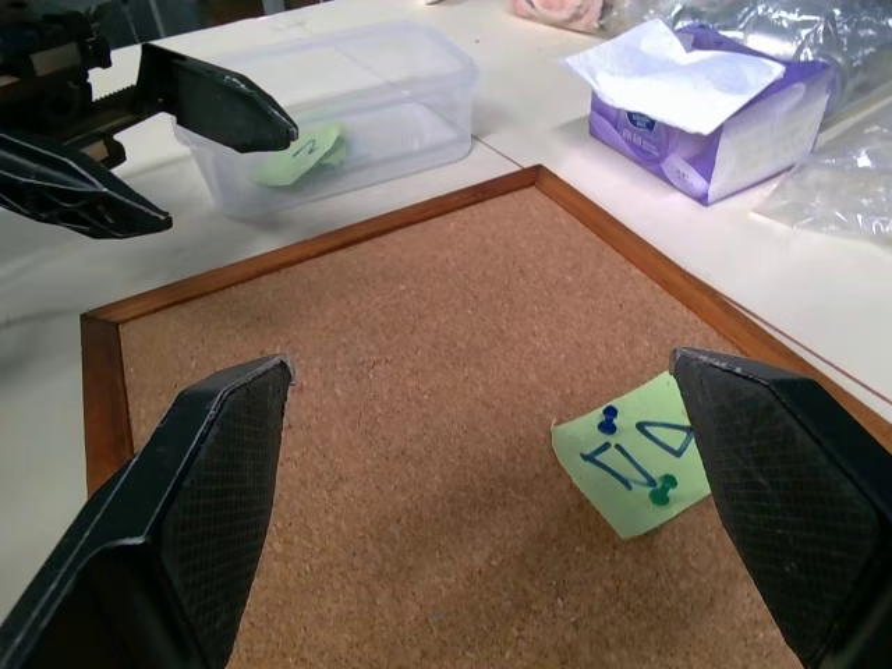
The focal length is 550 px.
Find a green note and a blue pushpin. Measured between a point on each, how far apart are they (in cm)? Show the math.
Green note: pixel (639, 473), depth ~ 20.9 cm
Blue pushpin: pixel (608, 428), depth ~ 22.2 cm
Difference in the image plane ~ 1.7 cm
Depth difference = 22.2 - 20.9 = 1.3 cm
Total distance = sqrt(difference in the image plane**2 + depth difference**2) = sqrt(1.7**2 + 1.3**2) = 2.1 cm
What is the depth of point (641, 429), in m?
0.222
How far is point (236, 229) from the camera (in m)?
0.352
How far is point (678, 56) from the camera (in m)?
0.353
